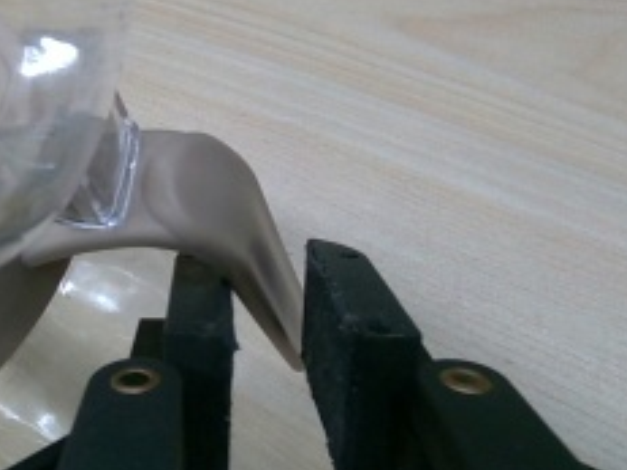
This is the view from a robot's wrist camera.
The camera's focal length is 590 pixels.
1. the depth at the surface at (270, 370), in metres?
Roughly 0.15 metres.
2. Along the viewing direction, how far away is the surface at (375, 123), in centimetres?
That's 19 centimetres.
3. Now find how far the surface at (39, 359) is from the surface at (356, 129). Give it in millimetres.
It's about 119 millimetres.
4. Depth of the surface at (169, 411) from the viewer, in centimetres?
It's 6 centimetres away.
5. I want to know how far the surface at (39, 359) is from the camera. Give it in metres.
That's 0.16 metres.
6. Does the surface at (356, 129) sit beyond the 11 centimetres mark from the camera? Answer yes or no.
Yes.
